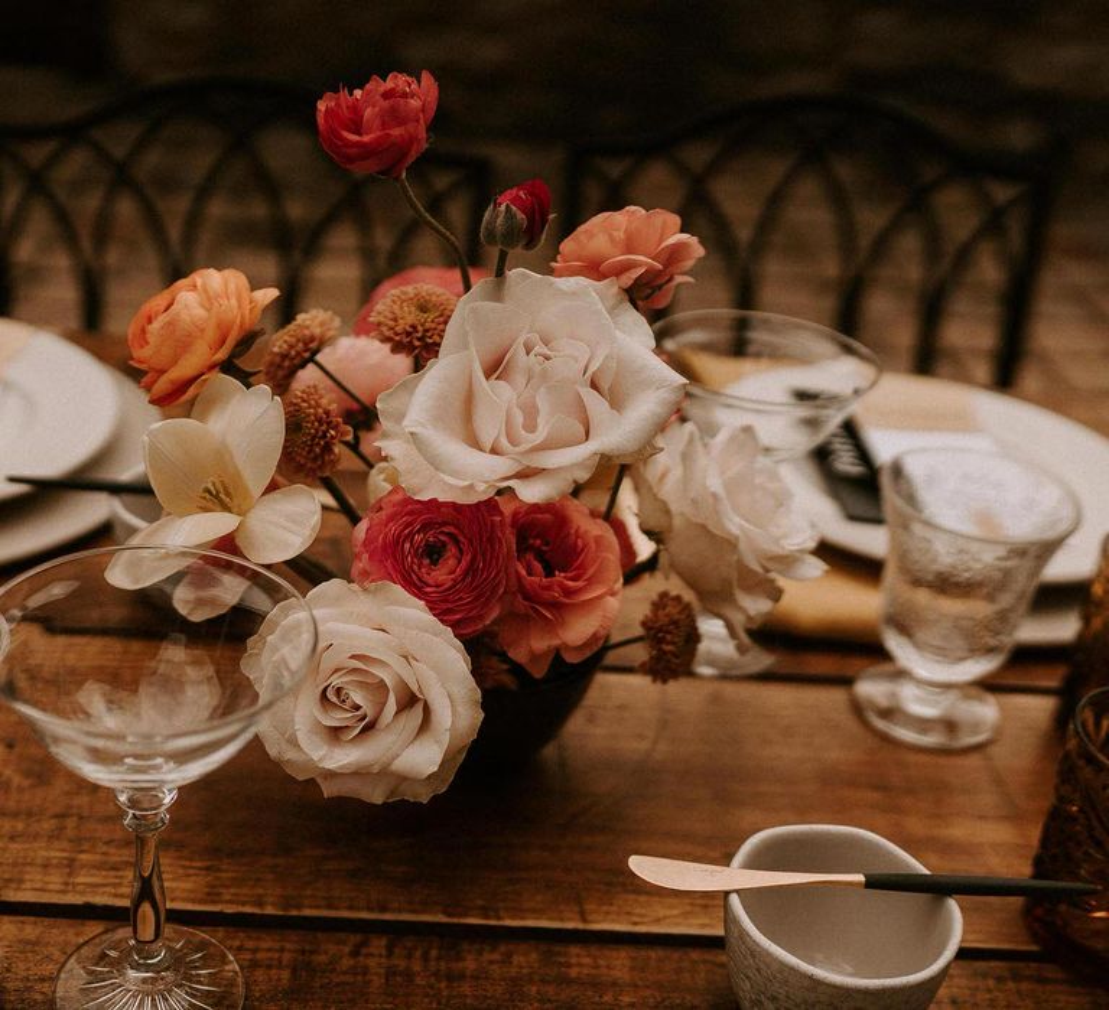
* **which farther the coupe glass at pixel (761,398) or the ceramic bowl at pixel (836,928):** coupe glass
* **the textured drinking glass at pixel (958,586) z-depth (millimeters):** 808
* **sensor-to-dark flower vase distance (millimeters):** 739
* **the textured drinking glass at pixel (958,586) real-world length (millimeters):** 118
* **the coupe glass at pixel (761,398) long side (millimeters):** 161
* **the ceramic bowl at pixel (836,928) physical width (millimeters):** 76
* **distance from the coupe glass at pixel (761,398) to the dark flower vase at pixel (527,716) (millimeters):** 288
